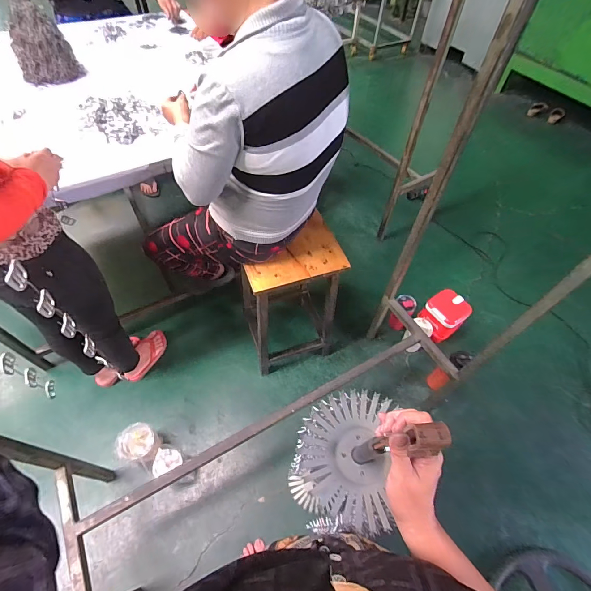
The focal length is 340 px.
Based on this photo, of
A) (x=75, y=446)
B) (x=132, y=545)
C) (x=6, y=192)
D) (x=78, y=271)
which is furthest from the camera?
(x=75, y=446)

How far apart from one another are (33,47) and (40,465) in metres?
1.383

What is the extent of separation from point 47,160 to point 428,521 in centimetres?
97.8

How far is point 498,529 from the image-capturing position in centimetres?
124.9

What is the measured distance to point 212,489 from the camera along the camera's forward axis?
1237 millimetres

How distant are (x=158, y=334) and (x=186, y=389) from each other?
0.286m

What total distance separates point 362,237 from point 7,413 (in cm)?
187.2

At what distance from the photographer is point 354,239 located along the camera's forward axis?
2.061 meters

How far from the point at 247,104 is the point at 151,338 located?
119.3 centimetres

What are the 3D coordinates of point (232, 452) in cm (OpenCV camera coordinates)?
(-25.0, 62.5, 133.3)

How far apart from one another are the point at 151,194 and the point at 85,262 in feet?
4.418

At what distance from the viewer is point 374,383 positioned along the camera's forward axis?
150.8cm

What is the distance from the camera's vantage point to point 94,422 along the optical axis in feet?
4.444

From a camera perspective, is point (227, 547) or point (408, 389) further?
point (408, 389)

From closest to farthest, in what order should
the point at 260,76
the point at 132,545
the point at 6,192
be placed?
1. the point at 260,76
2. the point at 6,192
3. the point at 132,545

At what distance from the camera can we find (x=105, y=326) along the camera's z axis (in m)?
1.033

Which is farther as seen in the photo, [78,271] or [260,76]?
[78,271]

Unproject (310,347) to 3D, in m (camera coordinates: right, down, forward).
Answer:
(0.062, 0.219, 1.425)

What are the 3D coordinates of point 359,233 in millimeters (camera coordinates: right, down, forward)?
(390, -382, 2052)

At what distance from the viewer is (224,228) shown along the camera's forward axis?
2.993 ft

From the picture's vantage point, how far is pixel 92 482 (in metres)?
1.138

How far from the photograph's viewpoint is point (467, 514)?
4.154ft
